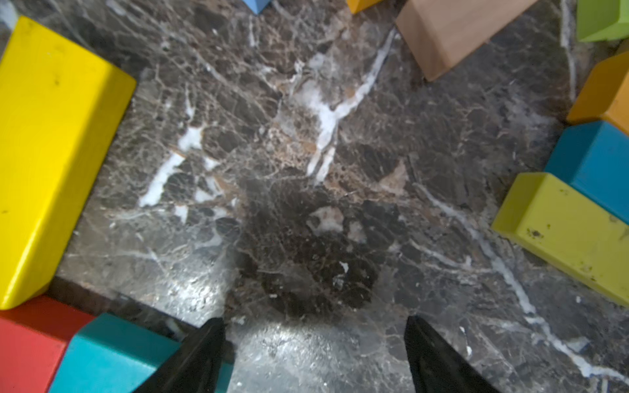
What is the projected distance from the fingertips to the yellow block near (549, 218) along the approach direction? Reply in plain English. Around 0.022 m to go.
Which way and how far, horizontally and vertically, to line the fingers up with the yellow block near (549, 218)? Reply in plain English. Translate 0.104 m to the right and 0.038 m up.
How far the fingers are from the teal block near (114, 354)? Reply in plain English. approx 0.076 m
